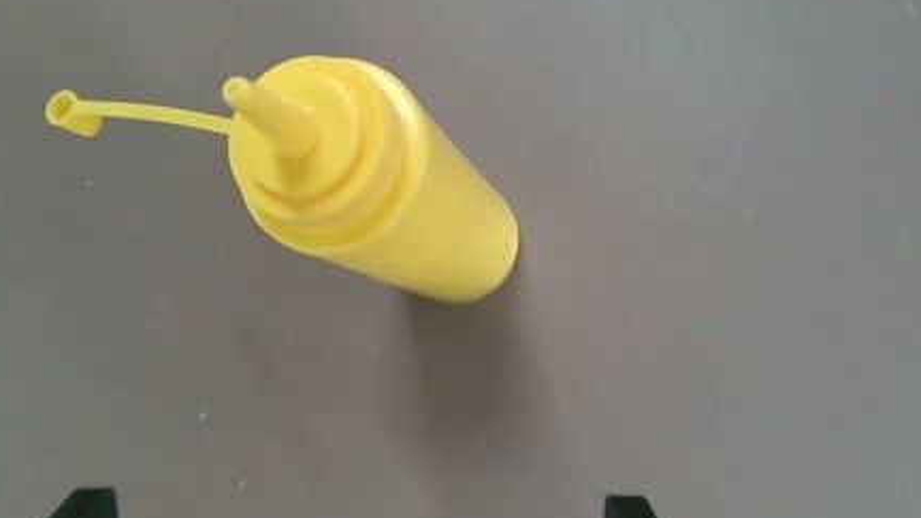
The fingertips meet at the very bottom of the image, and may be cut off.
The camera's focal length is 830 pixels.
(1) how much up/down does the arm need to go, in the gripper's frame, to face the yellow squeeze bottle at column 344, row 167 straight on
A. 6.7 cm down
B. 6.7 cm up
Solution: B
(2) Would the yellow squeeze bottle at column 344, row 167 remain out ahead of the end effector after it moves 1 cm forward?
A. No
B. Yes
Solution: B
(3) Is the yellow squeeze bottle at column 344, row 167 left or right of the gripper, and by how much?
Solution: 0.6 cm left
